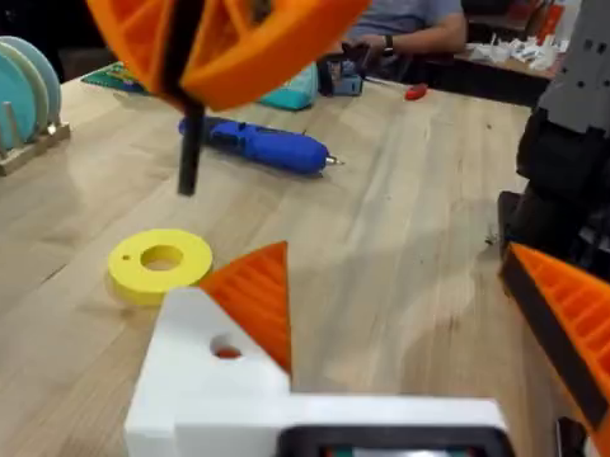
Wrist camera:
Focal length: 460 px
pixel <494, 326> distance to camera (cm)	40.6
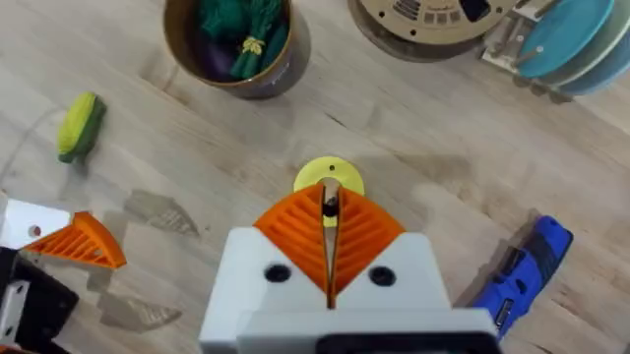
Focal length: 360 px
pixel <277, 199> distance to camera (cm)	47.2
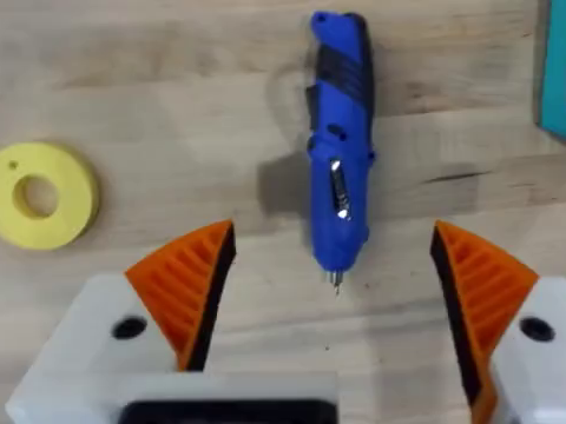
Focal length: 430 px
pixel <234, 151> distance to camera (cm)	37.9
